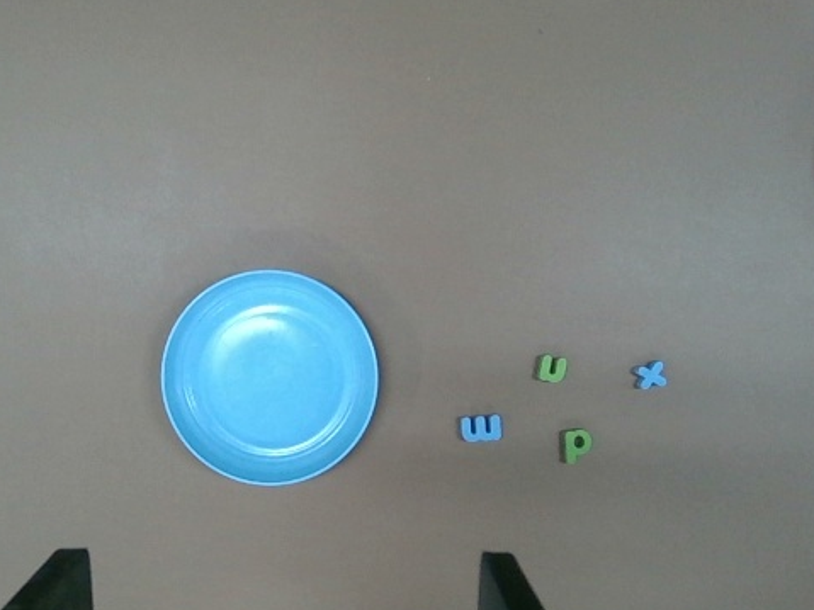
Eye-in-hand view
the blue plate measured width - 19.9 cm
the blue plate distance from viewpoint - 62.2 cm
